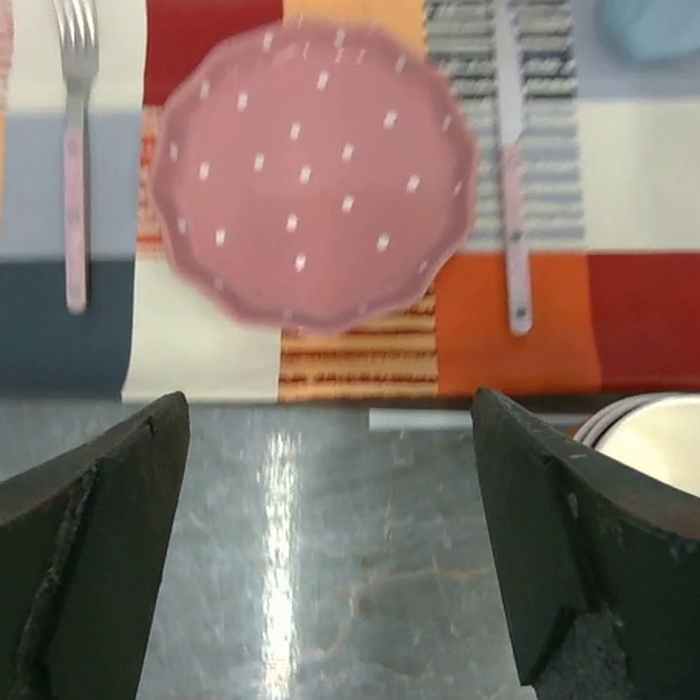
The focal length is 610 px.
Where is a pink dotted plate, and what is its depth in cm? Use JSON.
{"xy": [316, 170], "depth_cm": 37.1}
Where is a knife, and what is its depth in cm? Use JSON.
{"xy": [507, 50], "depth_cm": 38.4}
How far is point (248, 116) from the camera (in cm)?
37.8
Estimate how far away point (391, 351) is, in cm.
35.7
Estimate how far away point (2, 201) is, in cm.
38.8
